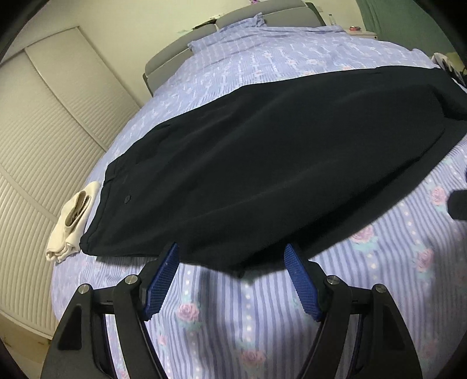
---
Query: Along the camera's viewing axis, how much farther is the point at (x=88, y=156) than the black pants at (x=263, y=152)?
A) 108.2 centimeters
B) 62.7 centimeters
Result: A) 108.2 centimeters
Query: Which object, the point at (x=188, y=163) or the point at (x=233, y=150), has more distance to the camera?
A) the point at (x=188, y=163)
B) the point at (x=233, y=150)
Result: A) the point at (x=188, y=163)
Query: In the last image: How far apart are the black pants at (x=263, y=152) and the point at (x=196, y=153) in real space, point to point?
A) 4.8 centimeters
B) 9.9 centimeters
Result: B) 9.9 centimeters
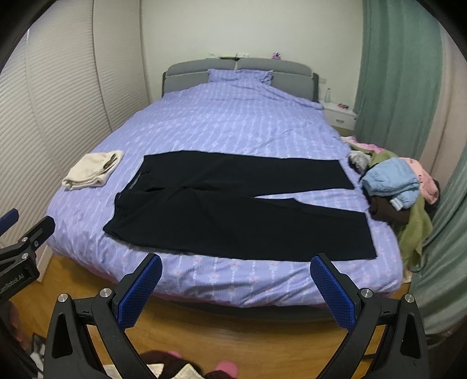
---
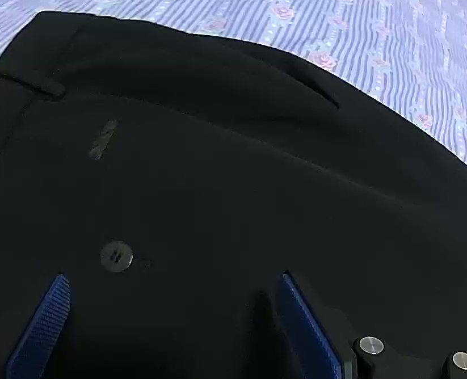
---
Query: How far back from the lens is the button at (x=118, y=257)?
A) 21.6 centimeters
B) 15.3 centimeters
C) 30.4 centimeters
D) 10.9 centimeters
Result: B) 15.3 centimeters
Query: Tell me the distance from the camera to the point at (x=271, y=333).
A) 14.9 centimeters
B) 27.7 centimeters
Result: A) 14.9 centimeters
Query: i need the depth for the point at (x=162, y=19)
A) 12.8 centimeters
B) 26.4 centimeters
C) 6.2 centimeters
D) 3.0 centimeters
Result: B) 26.4 centimeters
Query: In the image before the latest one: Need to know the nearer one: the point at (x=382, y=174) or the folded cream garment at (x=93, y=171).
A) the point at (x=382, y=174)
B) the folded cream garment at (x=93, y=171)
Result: A) the point at (x=382, y=174)
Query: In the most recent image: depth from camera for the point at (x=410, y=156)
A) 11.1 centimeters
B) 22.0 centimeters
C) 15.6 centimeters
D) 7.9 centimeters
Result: B) 22.0 centimeters
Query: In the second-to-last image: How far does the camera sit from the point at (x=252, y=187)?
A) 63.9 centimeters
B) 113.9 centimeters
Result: A) 63.9 centimeters
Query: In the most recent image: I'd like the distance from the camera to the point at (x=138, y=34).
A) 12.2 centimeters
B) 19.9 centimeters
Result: B) 19.9 centimeters
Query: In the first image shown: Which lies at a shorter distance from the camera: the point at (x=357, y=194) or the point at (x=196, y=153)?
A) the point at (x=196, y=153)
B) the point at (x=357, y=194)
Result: B) the point at (x=357, y=194)
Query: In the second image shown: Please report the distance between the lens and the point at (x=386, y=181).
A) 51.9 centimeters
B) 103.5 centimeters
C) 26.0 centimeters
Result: A) 51.9 centimeters
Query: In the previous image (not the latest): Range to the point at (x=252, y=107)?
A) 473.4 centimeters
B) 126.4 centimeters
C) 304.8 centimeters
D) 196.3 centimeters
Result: B) 126.4 centimeters
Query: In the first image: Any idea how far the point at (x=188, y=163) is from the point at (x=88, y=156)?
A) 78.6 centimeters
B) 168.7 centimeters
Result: B) 168.7 centimeters
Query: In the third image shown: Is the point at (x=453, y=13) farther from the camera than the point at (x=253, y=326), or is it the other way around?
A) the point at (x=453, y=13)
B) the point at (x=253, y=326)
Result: A) the point at (x=453, y=13)
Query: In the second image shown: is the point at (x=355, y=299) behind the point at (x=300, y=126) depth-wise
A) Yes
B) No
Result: B) No
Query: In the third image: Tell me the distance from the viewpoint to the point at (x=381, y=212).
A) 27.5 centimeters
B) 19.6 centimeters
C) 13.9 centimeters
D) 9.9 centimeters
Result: B) 19.6 centimeters
